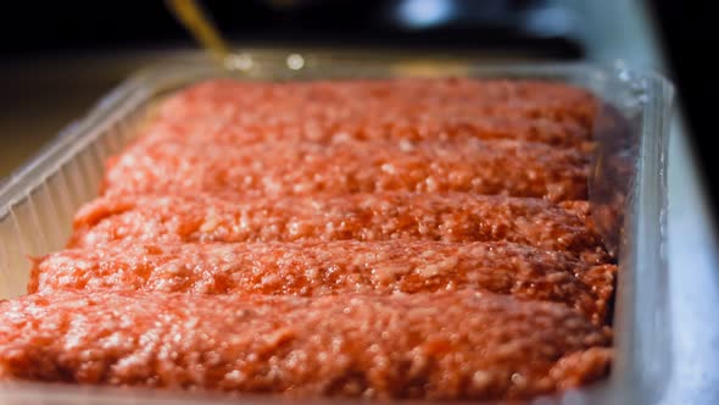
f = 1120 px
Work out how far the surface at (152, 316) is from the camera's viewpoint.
About 8.6 in.
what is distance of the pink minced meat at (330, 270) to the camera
Roughly 9.2 in from the viewpoint.
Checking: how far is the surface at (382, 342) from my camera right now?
Around 8.3 in.
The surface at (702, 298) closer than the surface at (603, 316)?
no
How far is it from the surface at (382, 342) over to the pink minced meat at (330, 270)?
Roughly 1.1 in.
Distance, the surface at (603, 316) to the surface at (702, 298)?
It's about 2.3 in.
